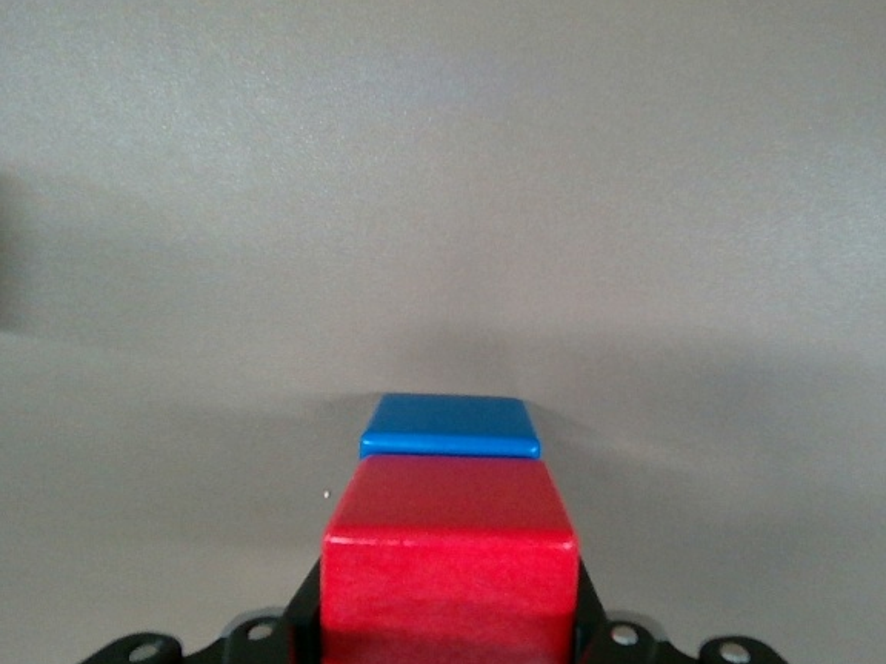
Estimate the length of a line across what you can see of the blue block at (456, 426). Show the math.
True size ≈ 4.8 cm
Opposite edges: (366, 426), (532, 426)
Size in the image = 532 - 366 = 166 px
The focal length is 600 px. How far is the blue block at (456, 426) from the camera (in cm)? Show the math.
Depth = focal length × true size / size in the image = 600 × 4.8 / 166 = 17.3 cm
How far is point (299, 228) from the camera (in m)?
0.194
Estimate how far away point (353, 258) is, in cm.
19.7
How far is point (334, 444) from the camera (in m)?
0.209
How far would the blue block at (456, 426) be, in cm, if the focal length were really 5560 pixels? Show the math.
Depth = focal length × true size / size in the image = 5560 × 4.8 / 166 = 160.8 cm
